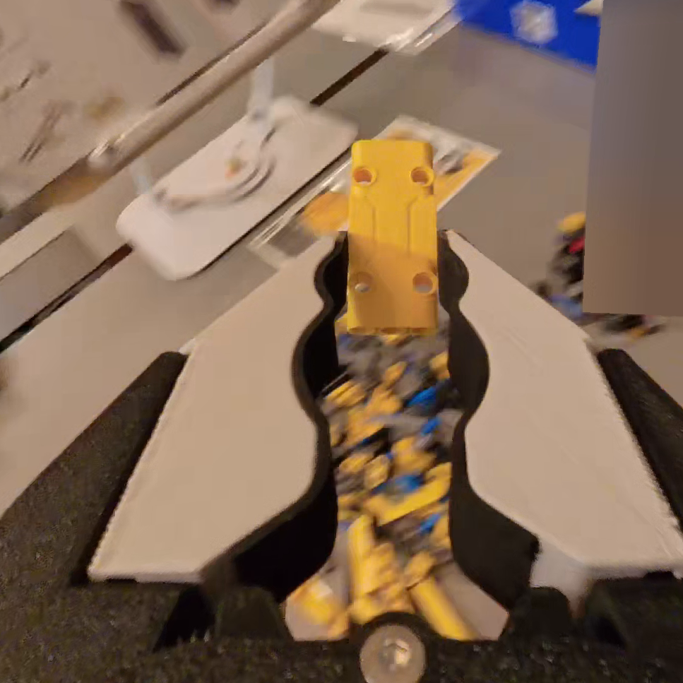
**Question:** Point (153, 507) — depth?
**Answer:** Roughly 74 mm from the viewpoint.

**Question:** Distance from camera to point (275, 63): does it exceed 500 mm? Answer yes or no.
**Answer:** yes

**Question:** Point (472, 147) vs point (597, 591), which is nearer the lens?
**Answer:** Point (597, 591) is nearer the lens.

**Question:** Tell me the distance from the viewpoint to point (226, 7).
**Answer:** The depth is 411 mm.

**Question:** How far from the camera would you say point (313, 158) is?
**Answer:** Roughly 554 mm from the viewpoint.

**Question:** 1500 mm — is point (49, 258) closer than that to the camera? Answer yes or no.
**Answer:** yes

